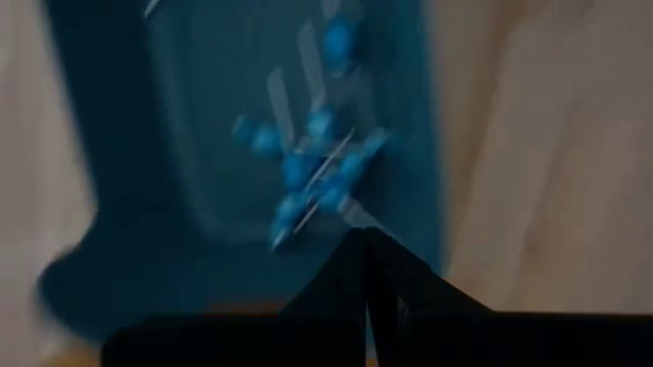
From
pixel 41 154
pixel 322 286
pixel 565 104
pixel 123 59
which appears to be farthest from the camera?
pixel 41 154

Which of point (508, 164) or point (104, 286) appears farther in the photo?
point (508, 164)

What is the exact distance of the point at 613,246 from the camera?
0.736 ft

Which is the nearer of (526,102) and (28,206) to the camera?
(526,102)

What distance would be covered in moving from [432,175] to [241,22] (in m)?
0.17

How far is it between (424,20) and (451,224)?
14.0cm

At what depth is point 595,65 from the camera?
0.20 metres

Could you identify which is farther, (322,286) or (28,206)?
(28,206)

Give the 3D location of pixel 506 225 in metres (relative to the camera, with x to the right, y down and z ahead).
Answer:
(0.125, 0.028, 0.232)

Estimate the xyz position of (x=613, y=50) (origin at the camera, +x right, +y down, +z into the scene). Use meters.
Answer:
(0.176, -0.084, 0.202)

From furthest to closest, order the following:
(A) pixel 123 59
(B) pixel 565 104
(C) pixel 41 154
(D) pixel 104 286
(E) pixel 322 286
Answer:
(C) pixel 41 154 > (A) pixel 123 59 > (B) pixel 565 104 > (D) pixel 104 286 > (E) pixel 322 286

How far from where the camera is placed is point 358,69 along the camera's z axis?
22.5 centimetres

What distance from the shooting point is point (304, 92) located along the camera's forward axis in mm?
232

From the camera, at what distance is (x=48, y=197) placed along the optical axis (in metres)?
0.28

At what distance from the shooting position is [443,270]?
24.4 centimetres

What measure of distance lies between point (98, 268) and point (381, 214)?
180 millimetres

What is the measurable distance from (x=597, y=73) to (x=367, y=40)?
0.480ft

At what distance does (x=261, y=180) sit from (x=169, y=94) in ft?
0.31

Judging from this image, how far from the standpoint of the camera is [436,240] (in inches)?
9.47

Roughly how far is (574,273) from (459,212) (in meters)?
0.09

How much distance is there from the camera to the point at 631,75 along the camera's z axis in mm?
203

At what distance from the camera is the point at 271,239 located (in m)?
0.25

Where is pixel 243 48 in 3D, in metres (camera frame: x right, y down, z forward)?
(-0.060, -0.097, 0.231)
